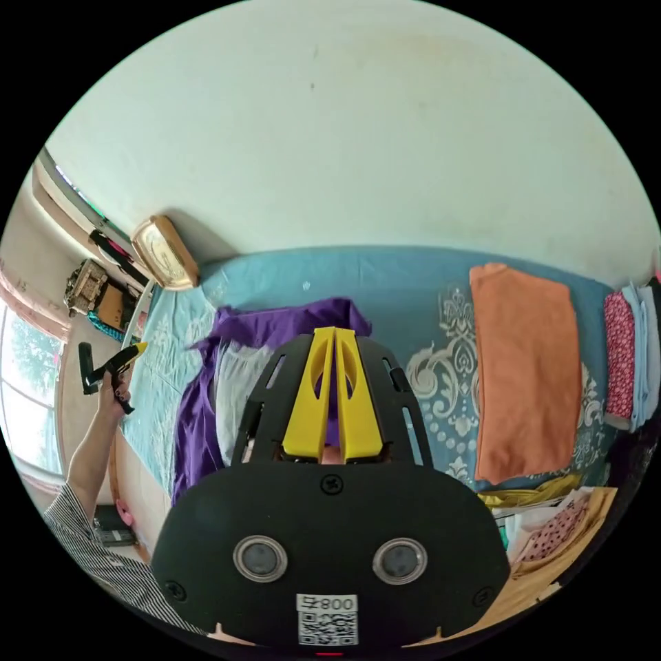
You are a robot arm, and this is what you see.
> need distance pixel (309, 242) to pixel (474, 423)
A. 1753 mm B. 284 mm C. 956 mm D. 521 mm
D
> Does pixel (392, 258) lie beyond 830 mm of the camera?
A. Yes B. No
B
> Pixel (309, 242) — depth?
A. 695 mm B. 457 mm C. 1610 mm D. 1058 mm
B
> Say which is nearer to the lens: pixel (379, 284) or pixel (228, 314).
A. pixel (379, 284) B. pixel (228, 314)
A
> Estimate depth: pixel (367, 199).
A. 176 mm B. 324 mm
B
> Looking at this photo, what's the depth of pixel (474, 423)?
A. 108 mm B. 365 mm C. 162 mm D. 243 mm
D
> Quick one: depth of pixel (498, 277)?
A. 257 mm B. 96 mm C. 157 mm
A
